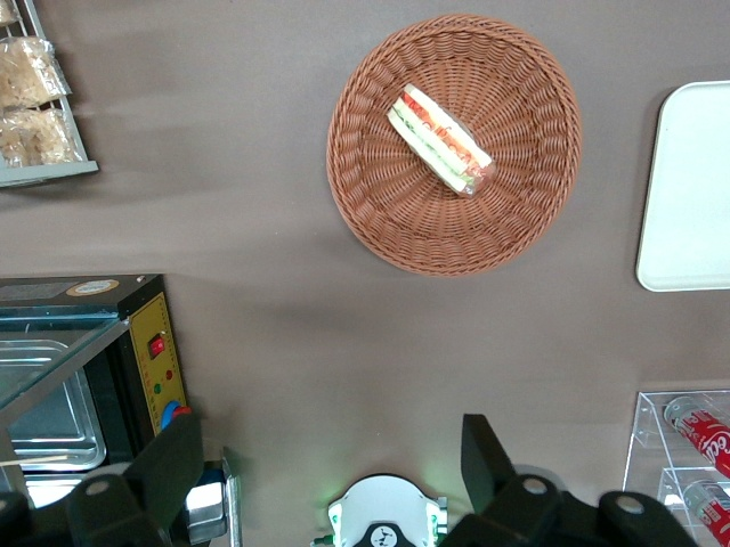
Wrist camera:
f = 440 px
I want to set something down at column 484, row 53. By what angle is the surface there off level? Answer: 63°
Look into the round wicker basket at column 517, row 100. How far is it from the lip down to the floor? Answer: 4.6 cm
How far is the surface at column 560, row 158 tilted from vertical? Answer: 28°
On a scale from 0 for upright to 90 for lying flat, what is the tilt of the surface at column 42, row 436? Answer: 85°
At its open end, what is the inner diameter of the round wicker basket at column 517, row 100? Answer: 27.3 cm
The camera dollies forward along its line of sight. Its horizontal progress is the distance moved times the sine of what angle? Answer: 18°
